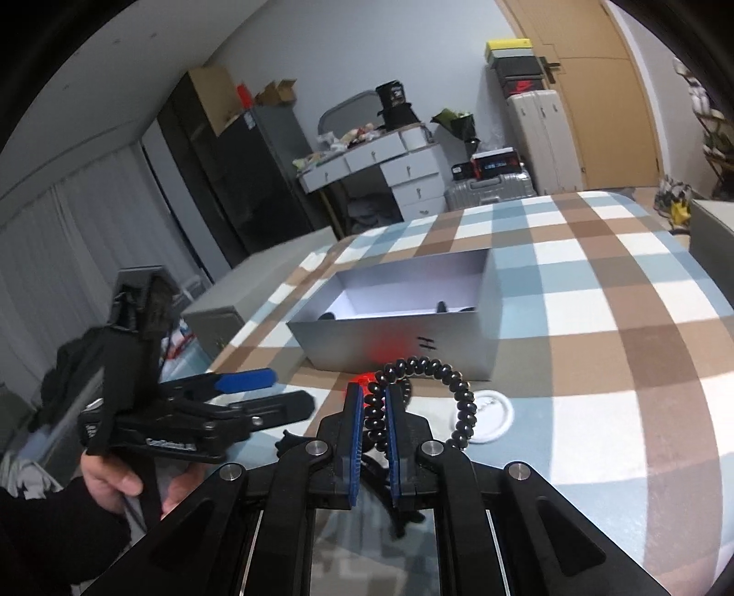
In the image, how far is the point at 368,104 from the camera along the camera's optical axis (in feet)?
5.40

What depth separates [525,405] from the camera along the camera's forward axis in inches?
6.51

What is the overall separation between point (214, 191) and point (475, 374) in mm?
2850

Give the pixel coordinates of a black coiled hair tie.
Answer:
(425, 369)

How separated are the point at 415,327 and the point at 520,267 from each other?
19.1cm

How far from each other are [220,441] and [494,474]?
0.396 ft

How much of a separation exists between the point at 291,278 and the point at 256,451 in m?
0.43

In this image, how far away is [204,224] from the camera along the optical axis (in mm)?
2504

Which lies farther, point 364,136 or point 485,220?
point 364,136

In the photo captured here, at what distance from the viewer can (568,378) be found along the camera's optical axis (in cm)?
16.4

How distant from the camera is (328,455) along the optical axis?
7.7 centimetres

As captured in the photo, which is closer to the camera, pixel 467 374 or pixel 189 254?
pixel 467 374

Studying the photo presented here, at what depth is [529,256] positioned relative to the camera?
0.31m

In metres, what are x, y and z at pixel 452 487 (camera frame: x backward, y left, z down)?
(-0.061, -0.020, 0.043)

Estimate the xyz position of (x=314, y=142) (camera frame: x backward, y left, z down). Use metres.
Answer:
(-2.028, 0.515, -1.492)

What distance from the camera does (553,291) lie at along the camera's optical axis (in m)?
0.24

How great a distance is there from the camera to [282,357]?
1.141 ft

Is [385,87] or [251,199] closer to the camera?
[385,87]
